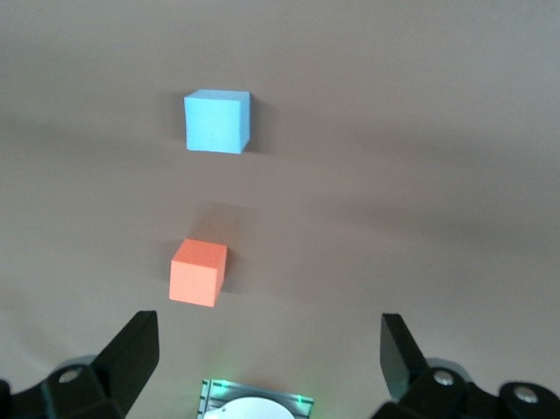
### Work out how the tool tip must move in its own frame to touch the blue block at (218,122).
Left: 74 millimeters, then up: 97 millimeters, then forward: 268 millimeters

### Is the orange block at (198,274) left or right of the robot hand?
Left

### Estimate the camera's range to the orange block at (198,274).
Approximately 502 millimeters

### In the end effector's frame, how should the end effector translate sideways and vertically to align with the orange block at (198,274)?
Left: 117 millimeters, then down: 99 millimeters

